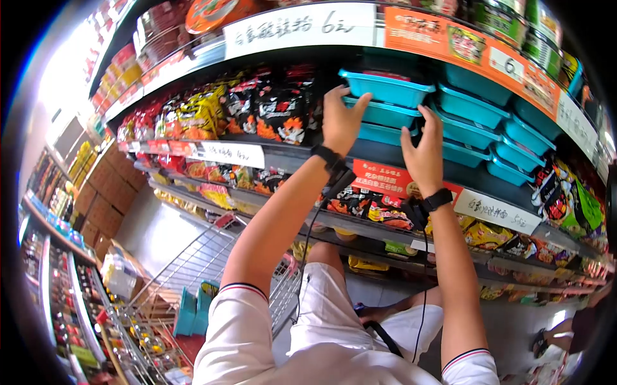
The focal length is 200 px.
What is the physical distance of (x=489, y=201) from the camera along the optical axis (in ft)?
1.088

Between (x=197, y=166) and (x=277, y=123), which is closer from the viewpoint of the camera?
(x=277, y=123)

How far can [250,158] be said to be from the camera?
494mm

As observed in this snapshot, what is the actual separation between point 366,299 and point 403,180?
0.953 metres

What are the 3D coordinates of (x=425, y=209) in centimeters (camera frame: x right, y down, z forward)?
(18.9, 0.4, 32.6)

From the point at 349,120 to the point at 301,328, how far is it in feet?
1.948

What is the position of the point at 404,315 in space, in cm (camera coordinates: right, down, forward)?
(30.2, 39.8, 59.8)

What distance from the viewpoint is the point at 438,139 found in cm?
29.7

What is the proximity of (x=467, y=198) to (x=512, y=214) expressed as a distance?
0.153 meters

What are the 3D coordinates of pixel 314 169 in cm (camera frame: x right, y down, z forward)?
(-1.2, -5.7, 30.0)

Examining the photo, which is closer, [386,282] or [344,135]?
[344,135]

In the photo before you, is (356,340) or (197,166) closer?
(356,340)

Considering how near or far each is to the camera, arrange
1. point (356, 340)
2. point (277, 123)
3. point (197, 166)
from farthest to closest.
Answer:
1. point (197, 166)
2. point (356, 340)
3. point (277, 123)

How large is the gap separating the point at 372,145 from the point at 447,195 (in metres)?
0.214

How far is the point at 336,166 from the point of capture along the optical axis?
0.315 meters

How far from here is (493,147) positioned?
1.119 feet

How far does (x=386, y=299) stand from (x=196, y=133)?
1254 millimetres

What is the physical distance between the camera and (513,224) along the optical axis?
0.321 metres

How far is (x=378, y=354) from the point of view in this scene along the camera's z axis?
1.152 feet

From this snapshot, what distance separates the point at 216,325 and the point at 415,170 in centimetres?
38.5

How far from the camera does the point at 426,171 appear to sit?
0.303 metres

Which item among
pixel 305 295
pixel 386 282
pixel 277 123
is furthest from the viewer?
pixel 386 282

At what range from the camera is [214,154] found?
21.35 inches
